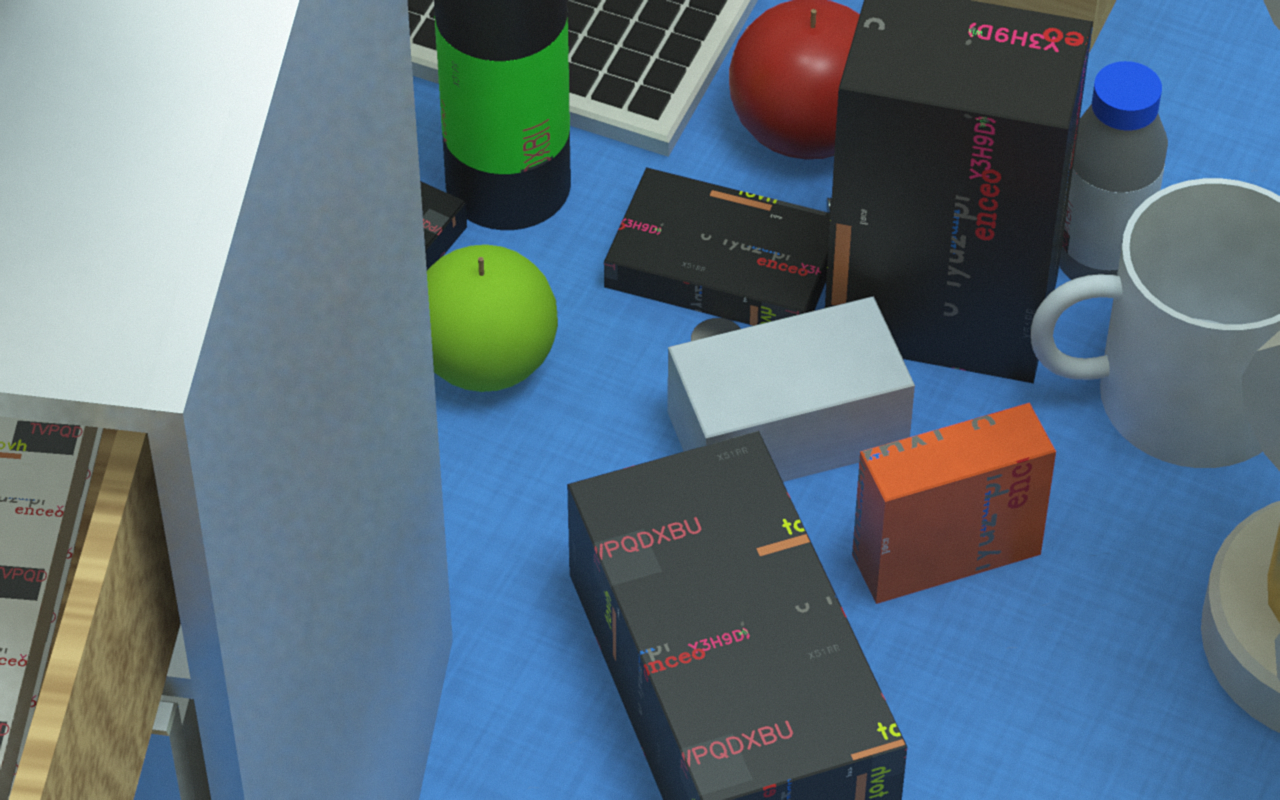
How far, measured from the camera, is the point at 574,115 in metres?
1.740

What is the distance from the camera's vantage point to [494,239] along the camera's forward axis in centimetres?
170.4

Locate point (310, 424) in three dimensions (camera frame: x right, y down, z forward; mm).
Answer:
(-106, 8, 1160)

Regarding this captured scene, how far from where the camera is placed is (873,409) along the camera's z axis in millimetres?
1593

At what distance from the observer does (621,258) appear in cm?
167.0

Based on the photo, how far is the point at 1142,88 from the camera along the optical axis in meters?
1.606

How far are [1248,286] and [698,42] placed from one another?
301 millimetres

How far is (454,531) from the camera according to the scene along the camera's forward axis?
159.9 cm

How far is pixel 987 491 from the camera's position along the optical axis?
5.040ft

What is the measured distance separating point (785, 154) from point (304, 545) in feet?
1.945

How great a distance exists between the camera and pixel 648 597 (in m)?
1.494

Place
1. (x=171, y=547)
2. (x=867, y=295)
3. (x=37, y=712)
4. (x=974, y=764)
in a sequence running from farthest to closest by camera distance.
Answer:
(x=867, y=295) > (x=974, y=764) > (x=171, y=547) > (x=37, y=712)

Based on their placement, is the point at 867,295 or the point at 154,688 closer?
the point at 154,688

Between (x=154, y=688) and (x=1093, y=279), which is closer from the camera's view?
(x=154, y=688)

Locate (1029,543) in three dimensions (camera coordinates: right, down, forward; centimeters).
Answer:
(17.0, 6.3, 157.9)

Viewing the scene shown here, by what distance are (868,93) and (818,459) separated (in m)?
0.177

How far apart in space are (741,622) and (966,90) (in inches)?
9.67
